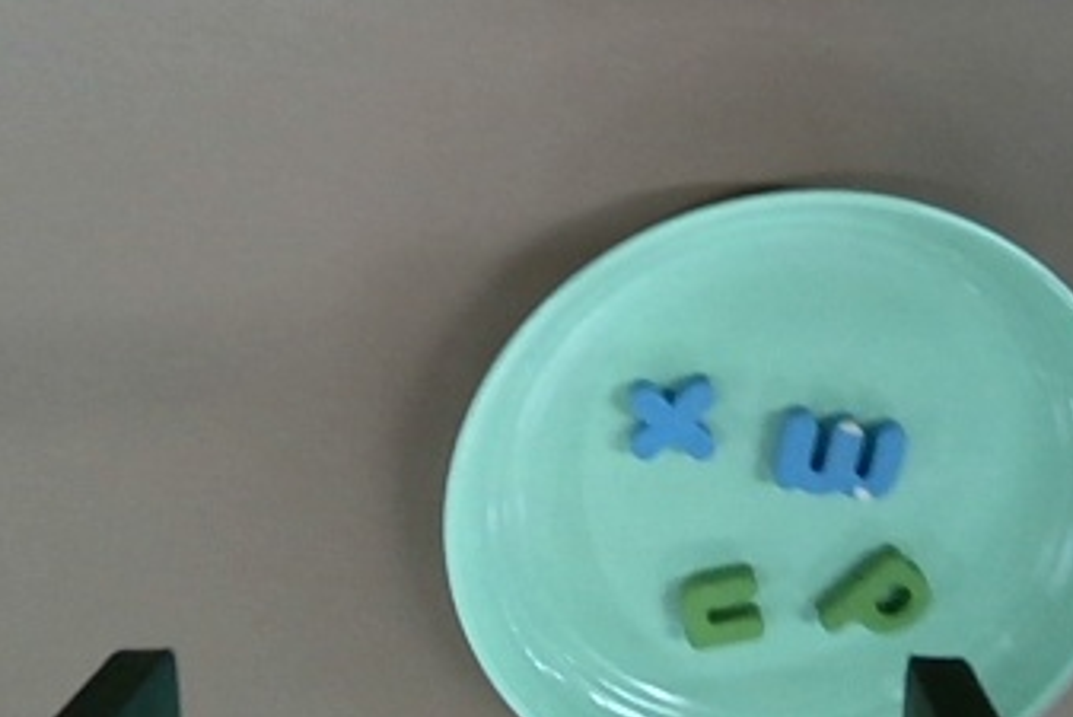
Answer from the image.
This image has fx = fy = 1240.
For a two-finger grasp, how wide is the green p-like letter at column 886, row 594? Round it.
About 3 centimetres, judging by the image.
Estimate depth: the green plate. Round it.
It's roughly 36 centimetres from the lens.
Estimate the real-world distance between the green p-like letter at column 886, row 594 and the green plate at column 867, row 307. Round it.
10 centimetres
